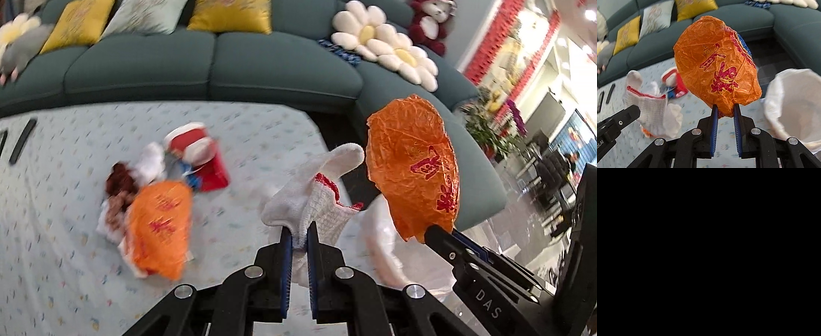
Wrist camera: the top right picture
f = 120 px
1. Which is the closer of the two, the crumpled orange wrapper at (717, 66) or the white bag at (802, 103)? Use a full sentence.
In the comparison between the crumpled orange wrapper at (717, 66) and the white bag at (802, 103), the closer to the camera is the crumpled orange wrapper.
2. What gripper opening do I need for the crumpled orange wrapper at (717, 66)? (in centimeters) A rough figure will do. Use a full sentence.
Edge to edge, the crumpled orange wrapper at (717, 66) spans 8 cm.
